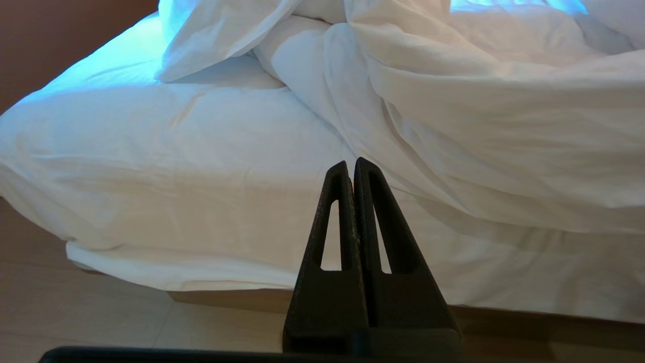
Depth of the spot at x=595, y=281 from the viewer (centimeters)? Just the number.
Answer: 46.1
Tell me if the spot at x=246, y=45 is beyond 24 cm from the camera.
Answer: yep
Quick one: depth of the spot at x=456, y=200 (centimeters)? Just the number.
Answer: 37.6
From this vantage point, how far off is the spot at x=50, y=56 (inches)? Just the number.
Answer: 55.4
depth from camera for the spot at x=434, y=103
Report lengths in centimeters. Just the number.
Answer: 28.0
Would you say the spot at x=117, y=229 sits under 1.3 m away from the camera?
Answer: yep
